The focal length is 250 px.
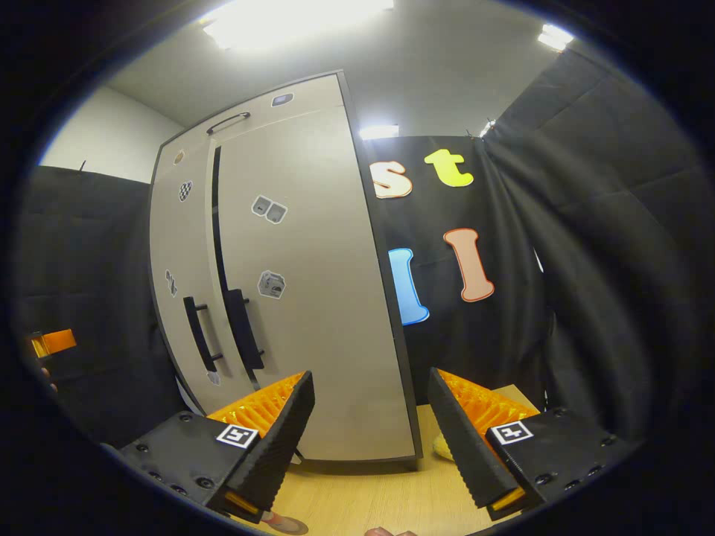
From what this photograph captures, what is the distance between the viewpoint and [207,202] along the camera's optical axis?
37.0 cm

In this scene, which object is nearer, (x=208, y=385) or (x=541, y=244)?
(x=208, y=385)

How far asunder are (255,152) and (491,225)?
0.91 m

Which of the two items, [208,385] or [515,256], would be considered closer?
[208,385]

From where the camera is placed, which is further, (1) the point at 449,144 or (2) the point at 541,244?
(1) the point at 449,144

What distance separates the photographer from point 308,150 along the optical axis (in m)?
0.34

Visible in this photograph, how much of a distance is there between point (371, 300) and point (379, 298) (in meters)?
0.01

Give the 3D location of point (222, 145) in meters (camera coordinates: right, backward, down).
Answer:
(-0.278, -0.367, -0.283)

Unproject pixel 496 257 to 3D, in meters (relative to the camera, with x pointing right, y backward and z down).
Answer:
(0.558, -0.844, -0.052)

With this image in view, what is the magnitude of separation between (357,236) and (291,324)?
181 mm

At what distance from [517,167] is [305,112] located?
2.930ft

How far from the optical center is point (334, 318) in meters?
0.34

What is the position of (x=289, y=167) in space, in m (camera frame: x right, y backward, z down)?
(-0.112, -0.347, -0.185)

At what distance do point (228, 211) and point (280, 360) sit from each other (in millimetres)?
302

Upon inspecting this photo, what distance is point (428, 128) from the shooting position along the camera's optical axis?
3.733ft

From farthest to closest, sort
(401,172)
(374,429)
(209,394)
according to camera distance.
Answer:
1. (401,172)
2. (209,394)
3. (374,429)

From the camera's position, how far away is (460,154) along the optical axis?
3.210 ft

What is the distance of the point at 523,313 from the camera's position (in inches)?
30.66

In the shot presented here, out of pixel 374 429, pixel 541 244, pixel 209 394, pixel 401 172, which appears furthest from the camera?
pixel 401 172

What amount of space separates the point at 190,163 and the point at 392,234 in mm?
692

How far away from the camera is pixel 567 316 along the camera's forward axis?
23.81 inches

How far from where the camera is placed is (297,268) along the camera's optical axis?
13.62 inches

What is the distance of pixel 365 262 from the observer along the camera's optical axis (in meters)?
0.33
